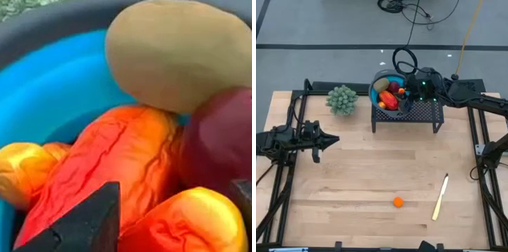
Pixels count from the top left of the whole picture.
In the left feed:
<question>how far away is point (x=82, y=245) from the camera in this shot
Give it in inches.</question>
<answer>2.6</answer>
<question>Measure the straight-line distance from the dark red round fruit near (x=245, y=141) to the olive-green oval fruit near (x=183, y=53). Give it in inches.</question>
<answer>1.9</answer>
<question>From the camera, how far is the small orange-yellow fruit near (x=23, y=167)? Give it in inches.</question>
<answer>6.3</answer>
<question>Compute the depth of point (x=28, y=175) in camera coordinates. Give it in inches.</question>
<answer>6.3</answer>
